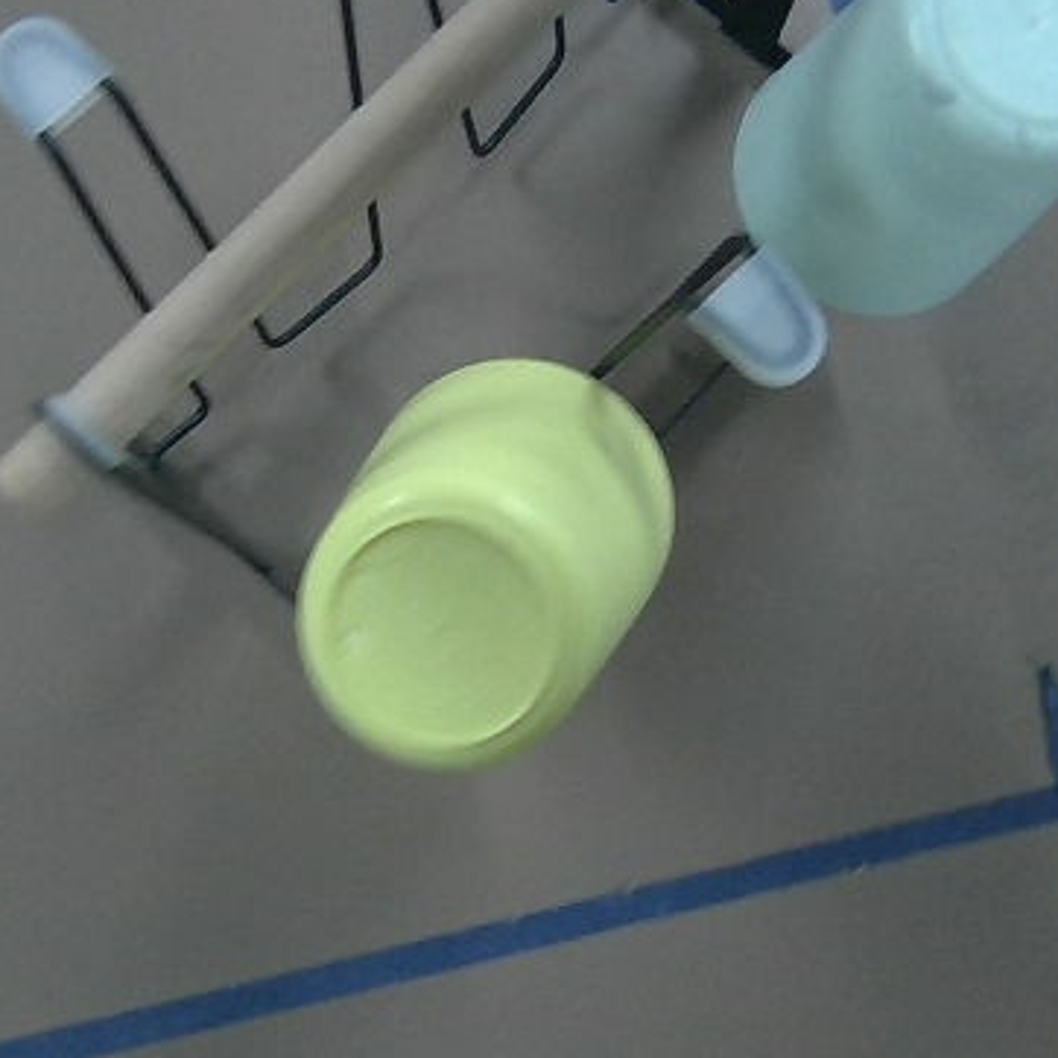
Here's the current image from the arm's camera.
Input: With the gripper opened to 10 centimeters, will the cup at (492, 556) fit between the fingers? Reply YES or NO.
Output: YES
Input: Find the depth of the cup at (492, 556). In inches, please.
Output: 9.8
